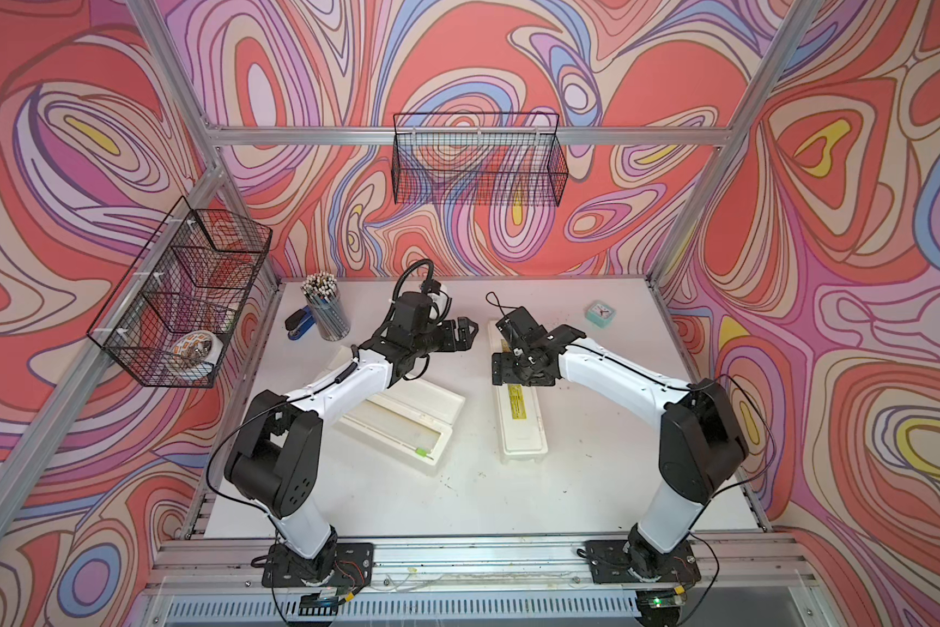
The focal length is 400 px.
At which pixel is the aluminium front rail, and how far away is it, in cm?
(484, 584), 73.6 cm
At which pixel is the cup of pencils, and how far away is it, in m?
(321, 289), 0.953 m
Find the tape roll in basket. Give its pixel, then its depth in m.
(196, 345), 0.743 m
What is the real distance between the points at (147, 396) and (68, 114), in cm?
47.6
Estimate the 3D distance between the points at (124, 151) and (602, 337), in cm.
111.9
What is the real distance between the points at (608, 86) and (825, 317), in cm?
61.0
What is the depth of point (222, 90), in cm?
84.9
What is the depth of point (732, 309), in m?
0.926
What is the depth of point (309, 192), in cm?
104.1
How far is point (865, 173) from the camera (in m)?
0.637
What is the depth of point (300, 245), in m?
1.160
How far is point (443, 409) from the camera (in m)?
0.877
